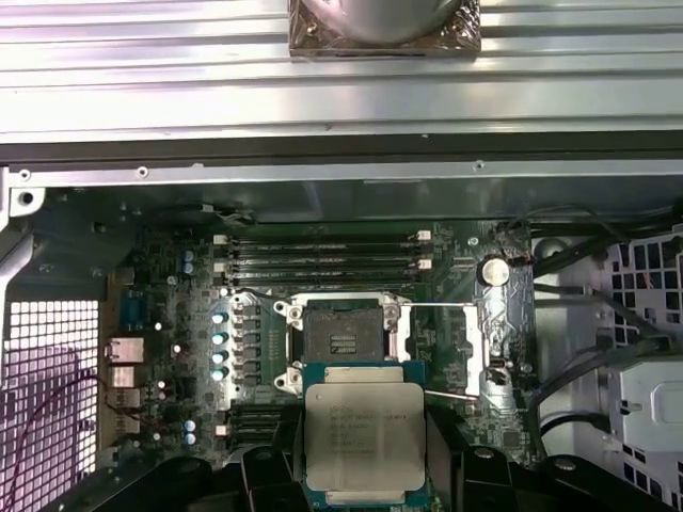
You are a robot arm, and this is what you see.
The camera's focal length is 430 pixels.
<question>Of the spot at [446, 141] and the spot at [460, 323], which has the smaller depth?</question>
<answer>The spot at [446, 141]</answer>
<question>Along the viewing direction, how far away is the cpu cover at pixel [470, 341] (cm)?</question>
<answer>31 cm</answer>
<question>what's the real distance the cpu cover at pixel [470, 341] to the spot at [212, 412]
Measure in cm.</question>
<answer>20 cm</answer>
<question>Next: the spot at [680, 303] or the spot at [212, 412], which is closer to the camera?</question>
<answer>The spot at [680, 303]</answer>
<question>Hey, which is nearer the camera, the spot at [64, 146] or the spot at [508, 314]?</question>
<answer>The spot at [64, 146]</answer>
